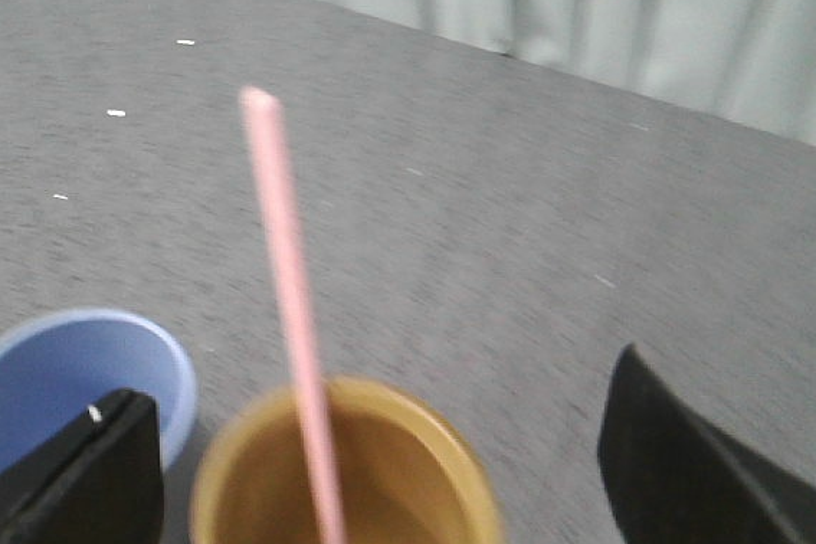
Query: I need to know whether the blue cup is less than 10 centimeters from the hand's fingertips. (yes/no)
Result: no
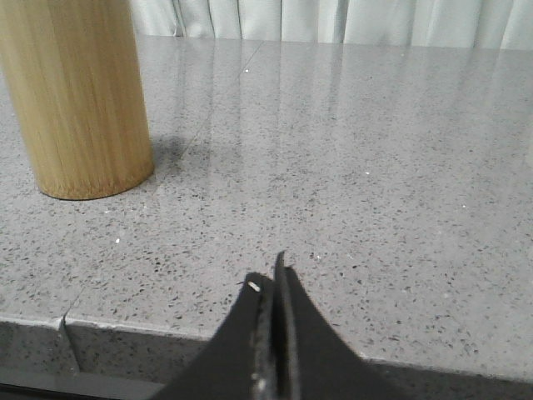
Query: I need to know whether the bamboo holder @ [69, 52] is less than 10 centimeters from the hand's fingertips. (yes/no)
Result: no
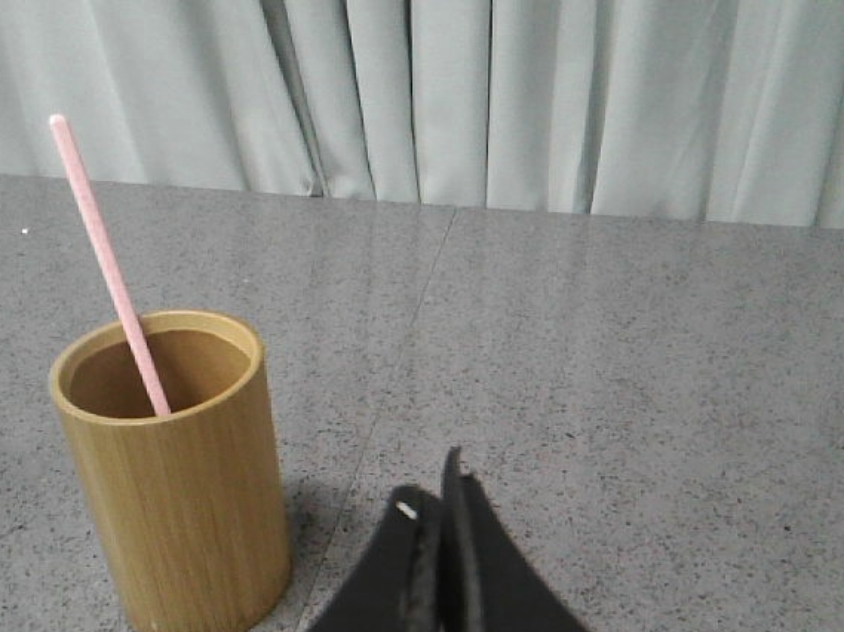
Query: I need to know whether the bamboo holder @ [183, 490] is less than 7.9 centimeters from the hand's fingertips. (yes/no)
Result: no
